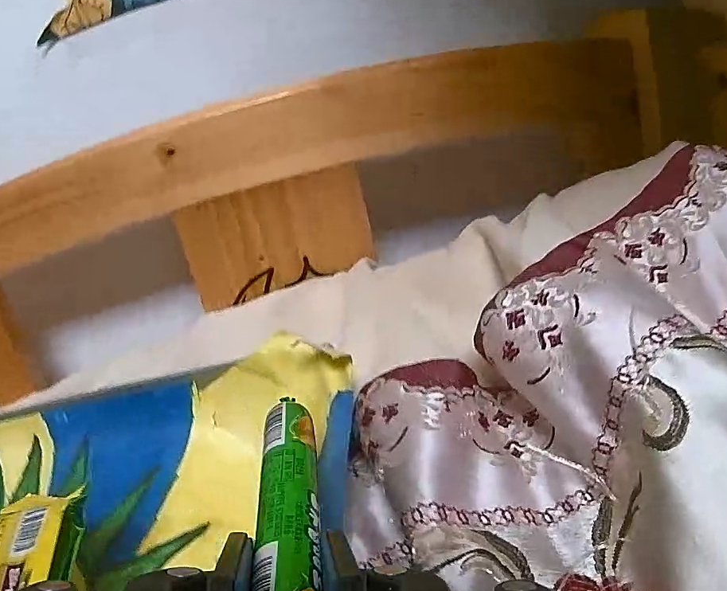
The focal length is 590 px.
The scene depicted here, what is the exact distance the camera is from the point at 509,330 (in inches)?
8.92

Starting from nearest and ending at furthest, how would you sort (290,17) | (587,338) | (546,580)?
(546,580) → (587,338) → (290,17)

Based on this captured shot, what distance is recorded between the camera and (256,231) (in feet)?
1.225

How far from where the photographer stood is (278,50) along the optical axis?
397 millimetres

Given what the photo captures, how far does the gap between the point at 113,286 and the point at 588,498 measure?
34.0cm

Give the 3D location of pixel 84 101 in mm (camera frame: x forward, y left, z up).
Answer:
(385, 195, 149)

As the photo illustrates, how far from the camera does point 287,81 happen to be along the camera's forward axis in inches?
15.94

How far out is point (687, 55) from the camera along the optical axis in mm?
338

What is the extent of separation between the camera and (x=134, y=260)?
39.6cm

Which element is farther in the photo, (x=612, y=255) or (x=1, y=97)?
(x=1, y=97)

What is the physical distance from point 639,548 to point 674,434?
39 millimetres

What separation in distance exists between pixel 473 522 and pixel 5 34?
438mm

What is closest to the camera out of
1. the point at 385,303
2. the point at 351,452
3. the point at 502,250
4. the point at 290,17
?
the point at 351,452

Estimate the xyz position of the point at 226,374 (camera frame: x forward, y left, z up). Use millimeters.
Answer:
(285, 67, -38)

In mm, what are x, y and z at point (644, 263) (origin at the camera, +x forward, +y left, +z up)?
(233, -119, 18)

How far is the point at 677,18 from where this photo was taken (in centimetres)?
33.4

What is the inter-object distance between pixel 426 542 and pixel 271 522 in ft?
0.230

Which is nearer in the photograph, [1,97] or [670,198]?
[670,198]

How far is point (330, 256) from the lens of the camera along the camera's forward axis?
0.386 m

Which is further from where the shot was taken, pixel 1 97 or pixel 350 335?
pixel 1 97

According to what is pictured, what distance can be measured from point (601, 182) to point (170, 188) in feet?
0.814

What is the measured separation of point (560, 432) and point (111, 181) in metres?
0.292

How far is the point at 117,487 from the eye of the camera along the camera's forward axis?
278 millimetres
